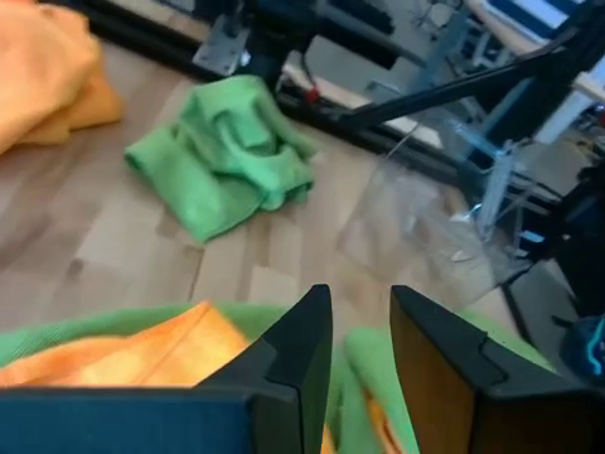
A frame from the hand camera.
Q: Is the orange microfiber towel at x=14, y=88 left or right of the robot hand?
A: left
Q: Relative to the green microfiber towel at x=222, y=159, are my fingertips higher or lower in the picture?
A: lower
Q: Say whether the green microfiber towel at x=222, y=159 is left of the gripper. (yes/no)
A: yes
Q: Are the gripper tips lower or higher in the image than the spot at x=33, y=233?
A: lower
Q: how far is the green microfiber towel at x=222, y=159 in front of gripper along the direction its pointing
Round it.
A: 31 cm
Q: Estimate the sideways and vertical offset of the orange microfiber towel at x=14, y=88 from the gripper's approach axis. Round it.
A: left: 25 cm, then up: 5 cm
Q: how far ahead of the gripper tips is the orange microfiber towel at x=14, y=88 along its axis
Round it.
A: 23 cm
